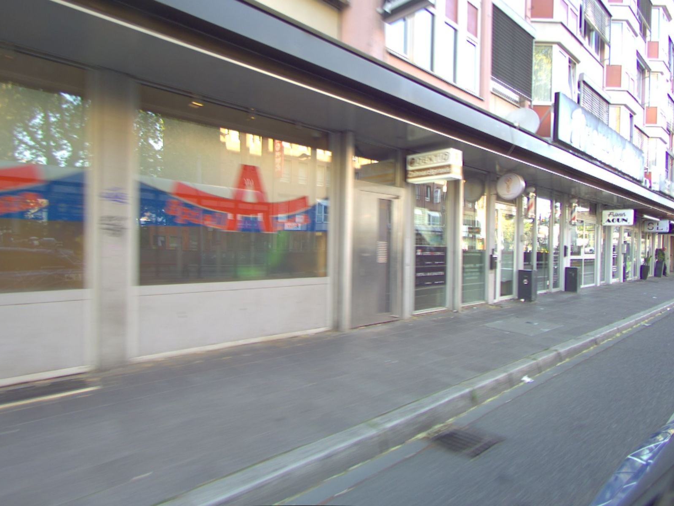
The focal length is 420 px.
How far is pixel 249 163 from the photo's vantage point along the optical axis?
5337 mm

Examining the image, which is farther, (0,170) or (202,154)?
(202,154)

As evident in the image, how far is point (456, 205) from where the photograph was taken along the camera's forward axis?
878cm

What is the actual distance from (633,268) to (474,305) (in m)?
14.6

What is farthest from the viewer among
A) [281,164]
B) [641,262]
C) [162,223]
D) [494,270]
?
[641,262]

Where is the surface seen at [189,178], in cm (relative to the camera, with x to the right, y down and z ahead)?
(-172, -84, 475)

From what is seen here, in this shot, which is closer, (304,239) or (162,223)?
(162,223)

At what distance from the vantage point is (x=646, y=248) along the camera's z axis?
20.9 m

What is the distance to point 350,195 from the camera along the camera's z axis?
6379mm

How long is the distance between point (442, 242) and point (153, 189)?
19.9 ft

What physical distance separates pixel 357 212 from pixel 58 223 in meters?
4.12

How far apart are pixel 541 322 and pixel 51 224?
7.66 meters

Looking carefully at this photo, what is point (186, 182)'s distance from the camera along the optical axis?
4.76 metres

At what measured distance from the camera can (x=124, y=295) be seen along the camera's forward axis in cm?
420

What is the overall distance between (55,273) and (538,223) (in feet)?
37.9

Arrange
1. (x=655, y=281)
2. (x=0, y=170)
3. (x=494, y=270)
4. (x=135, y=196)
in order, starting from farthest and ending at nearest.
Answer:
(x=655, y=281) > (x=494, y=270) > (x=135, y=196) > (x=0, y=170)

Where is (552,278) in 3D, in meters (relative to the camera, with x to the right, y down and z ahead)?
(6.20, 0.69, 12.67)

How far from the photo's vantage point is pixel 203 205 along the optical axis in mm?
4906

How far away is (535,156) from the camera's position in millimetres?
9186

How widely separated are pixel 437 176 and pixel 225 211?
3.80m

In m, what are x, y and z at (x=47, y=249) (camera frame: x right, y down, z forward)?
(-2.75, -0.03, 3.77)

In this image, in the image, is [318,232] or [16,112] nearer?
[16,112]

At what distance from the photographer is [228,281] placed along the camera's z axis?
16.8 feet
